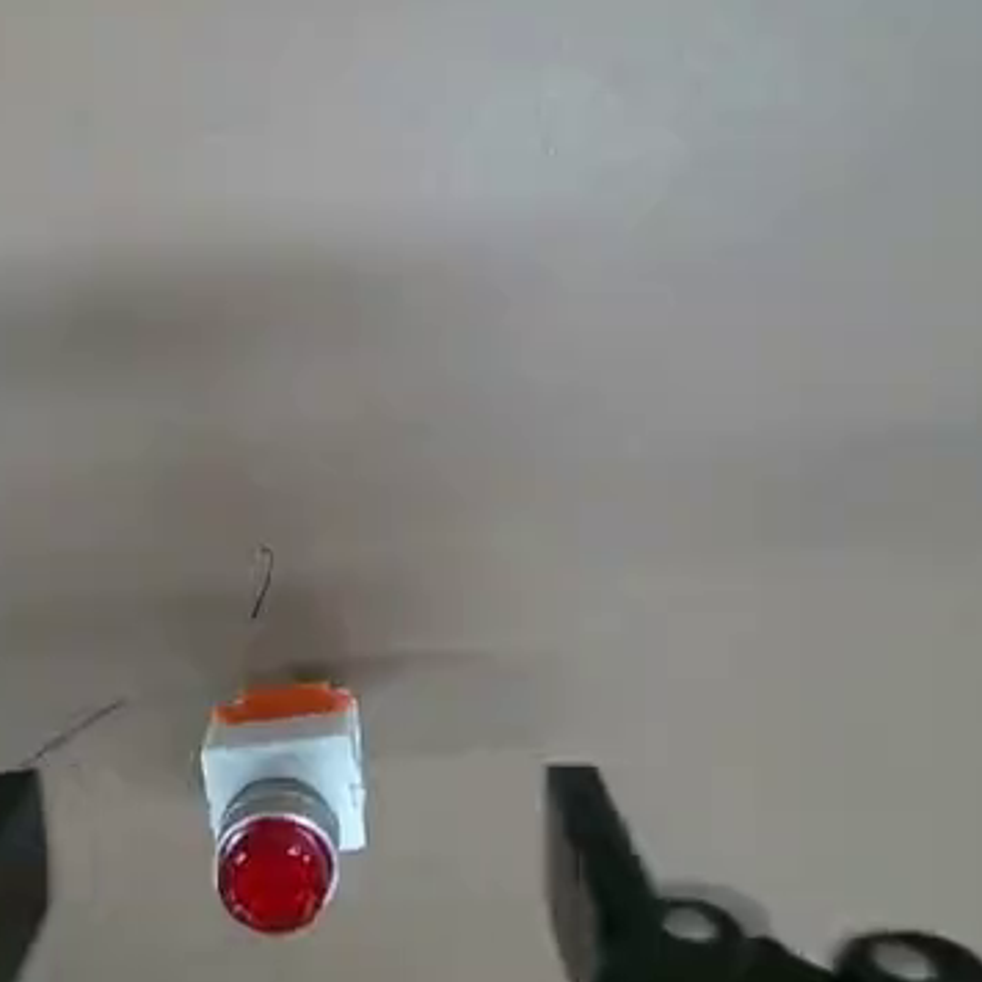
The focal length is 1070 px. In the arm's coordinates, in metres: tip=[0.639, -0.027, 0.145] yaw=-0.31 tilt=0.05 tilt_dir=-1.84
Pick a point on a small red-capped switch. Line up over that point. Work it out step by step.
Small red-capped switch: at (277, 806)
Going straight down, the gripper lands at: (331, 534)
Gap right in the image ≈ -0.010 m
Gap up in the image ≈ -0.043 m
Image right, in the arm's axes = (cos(yaw), sin(yaw)) = (cos(-0.31), sin(-0.31)) = (0.952, -0.305)
Image up, in the arm's axes = (-sin(yaw), cos(yaw)) = (0.305, 0.952)
Move = gap right × image right + gap up × image up = -0.010 × (0.952, -0.305) + (-0.043) × (0.305, 0.952) = (-0.023, -0.038) m
New position = tip + move = (0.639, -0.027) + (-0.023, -0.038) = (0.616, -0.065) m
Length of the move = √((-0.023)² + (-0.038)²) = 0.044 m
Lined up before the move (within 0.02 m)? 0.044 ≥ 0.02, so no
